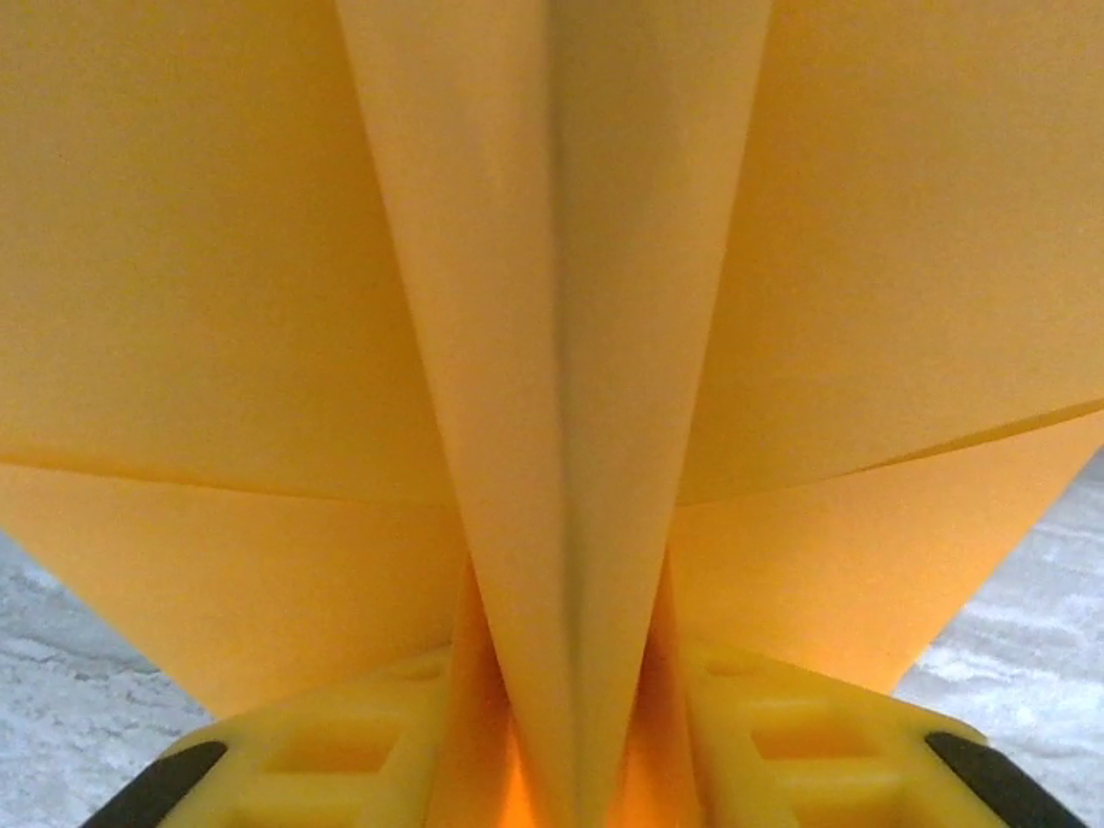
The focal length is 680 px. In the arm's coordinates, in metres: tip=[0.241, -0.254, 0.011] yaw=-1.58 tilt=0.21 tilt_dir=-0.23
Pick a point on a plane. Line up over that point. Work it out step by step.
Plane: at (570, 345)
Spot straight below the gripper: (570, 669)
Error right in the picture ≈ 0.000 m
Error up in the picture ≈ 0.048 m
Picture right, in the arm's axes = (cos(yaw), sin(yaw)) = (cos(-1.58), sin(-1.58)) = (-0.009, -1.000)
Picture up, in the arm's axes = (-sin(yaw), cos(yaw)) = (1.000, -0.009)
Move = error right * picture right + error up * picture up = 0.000 * (-0.009, -1.000) + 0.048 * (1.000, -0.009) = (0.048, 0.000) m
Target = tip + move = (0.241, -0.254) + (0.048, 0.000) = (0.289, -0.254) m
Length of the move = sqrt(0.048^2 + 0.000^2) = 0.048 m
Lined up to begin with (within 0.02 m)? 0.048 >= 0.02, so no
